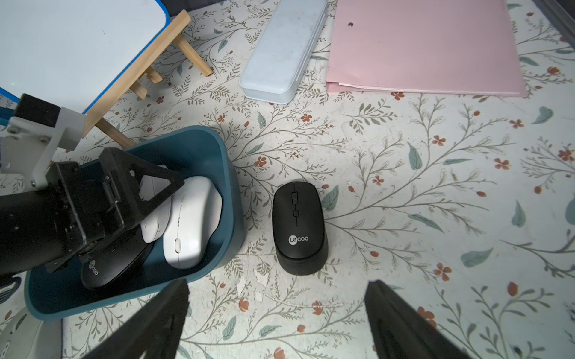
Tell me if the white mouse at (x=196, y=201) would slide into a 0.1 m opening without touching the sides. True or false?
true
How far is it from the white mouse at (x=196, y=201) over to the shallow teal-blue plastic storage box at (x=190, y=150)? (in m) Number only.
0.069
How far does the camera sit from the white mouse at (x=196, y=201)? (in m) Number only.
0.250
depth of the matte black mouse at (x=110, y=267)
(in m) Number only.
0.242
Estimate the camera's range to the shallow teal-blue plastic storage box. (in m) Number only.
0.275
